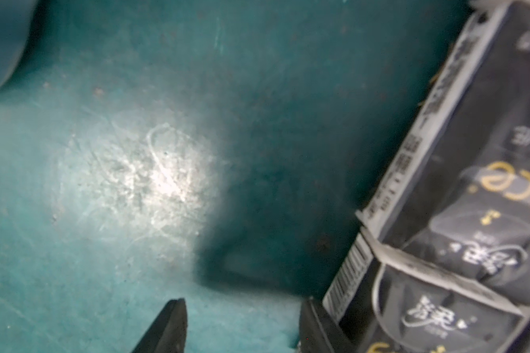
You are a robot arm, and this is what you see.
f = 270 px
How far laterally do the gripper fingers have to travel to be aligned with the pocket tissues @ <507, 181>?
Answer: right: 2.7 in
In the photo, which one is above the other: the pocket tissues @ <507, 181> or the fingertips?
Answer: the pocket tissues @ <507, 181>
